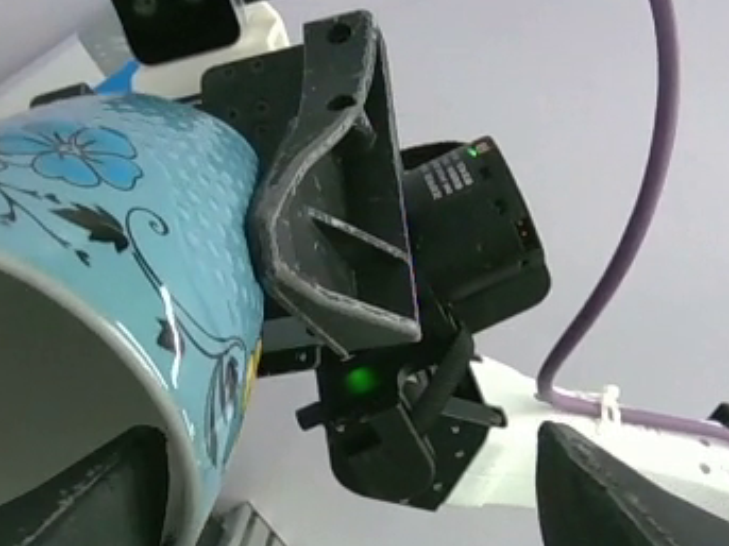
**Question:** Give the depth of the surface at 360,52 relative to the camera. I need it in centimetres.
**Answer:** 23.9

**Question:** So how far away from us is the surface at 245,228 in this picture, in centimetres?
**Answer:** 17.1

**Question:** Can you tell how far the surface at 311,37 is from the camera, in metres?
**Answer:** 0.249

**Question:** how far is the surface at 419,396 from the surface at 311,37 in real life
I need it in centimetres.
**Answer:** 16.6

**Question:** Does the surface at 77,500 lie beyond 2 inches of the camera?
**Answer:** Yep

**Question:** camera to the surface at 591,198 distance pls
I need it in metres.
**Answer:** 0.742

